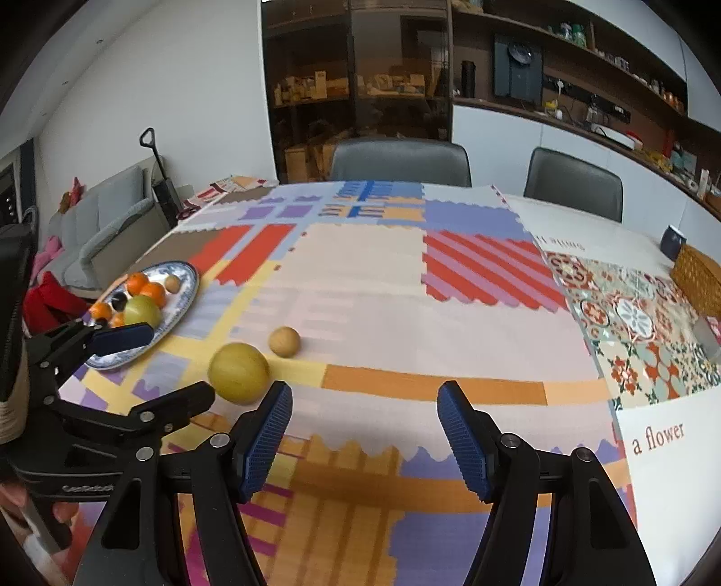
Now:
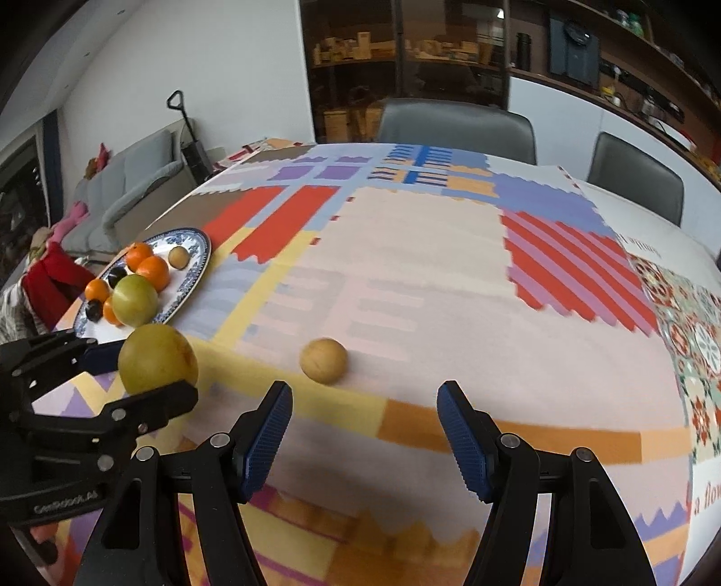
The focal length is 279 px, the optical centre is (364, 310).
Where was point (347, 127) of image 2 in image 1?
[306, 164]
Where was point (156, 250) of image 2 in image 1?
[151, 279]
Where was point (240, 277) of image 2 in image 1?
[222, 296]
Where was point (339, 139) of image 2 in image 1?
[299, 175]
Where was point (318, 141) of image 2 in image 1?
[279, 178]
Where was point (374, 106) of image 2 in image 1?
[330, 142]
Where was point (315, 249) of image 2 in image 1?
[278, 273]
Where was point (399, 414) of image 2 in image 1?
[335, 372]
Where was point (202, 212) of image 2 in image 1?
[186, 248]
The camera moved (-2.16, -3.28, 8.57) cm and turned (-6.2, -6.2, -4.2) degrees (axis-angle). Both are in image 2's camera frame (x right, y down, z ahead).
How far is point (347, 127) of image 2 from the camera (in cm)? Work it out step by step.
Same point in image 1: (306, 164)
Lens distortion: too large to triangulate
Depth by eye ~ 111.6 cm
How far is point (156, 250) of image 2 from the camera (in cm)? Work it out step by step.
Same point in image 1: (151, 279)
Lens distortion: too large to triangulate
Depth by eye ~ 29.0 cm
